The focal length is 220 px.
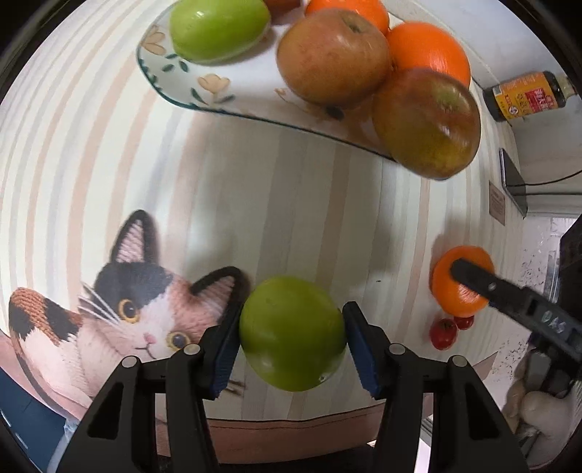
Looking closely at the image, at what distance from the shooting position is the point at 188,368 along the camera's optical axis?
0.063 m

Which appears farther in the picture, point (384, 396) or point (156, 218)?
point (156, 218)

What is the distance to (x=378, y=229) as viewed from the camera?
0.496 ft

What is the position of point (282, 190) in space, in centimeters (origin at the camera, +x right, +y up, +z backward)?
(-0.6, 3.4, -13.1)

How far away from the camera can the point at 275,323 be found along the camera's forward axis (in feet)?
0.281

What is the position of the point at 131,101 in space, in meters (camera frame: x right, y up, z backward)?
(-0.109, 0.099, -0.097)

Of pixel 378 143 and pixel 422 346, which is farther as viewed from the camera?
pixel 422 346

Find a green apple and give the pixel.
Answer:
(218, 28)

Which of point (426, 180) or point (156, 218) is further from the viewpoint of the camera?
point (426, 180)

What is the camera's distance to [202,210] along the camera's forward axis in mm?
119

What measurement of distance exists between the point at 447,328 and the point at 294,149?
7.90 inches

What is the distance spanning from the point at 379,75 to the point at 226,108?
0.261 ft

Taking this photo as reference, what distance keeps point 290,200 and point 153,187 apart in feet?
0.274

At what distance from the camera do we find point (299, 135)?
13.1 cm

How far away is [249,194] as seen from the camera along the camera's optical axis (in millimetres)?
126

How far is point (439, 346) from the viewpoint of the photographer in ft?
0.533

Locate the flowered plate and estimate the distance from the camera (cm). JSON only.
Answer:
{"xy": [218, 98], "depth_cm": 10.2}

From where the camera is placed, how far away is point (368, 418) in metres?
0.171

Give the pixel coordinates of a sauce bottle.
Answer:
[524, 96]
